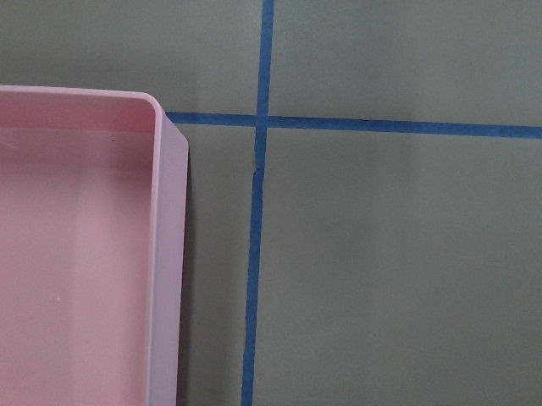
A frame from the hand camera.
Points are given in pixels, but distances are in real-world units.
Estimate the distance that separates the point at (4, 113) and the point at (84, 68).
8 centimetres
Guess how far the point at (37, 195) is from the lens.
36 centimetres
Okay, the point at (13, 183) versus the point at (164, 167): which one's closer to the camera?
The point at (164, 167)
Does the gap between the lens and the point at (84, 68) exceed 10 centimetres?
Yes
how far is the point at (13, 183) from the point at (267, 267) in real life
25 centimetres
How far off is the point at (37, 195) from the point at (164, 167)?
17 centimetres
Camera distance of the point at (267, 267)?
35 centimetres
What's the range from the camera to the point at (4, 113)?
32 centimetres
